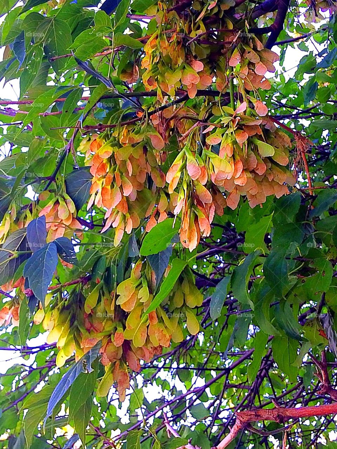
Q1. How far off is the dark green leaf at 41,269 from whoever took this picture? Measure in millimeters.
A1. 509 millimeters

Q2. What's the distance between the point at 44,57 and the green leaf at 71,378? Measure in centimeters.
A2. 28.8 centimeters

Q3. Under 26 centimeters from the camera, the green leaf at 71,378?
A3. no

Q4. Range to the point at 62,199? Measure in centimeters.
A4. 57.0 centimeters

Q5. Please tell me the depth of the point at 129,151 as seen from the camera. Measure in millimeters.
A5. 495 millimeters

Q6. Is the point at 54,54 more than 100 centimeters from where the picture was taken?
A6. no

